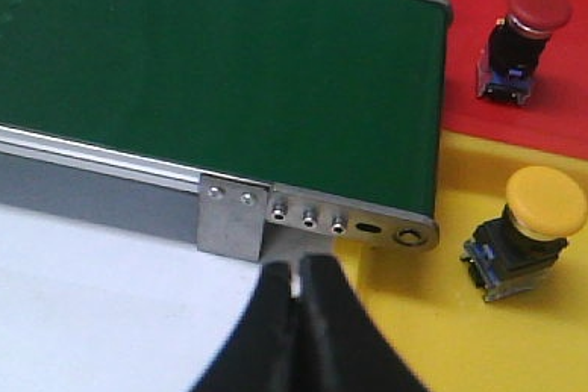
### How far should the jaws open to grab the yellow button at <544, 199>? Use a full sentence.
Side to side, the width of the yellow button at <544, 199> is about 3.6 centimetres.

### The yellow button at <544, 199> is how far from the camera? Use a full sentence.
Measured from the camera, the yellow button at <544, 199> is 34.5 centimetres away.

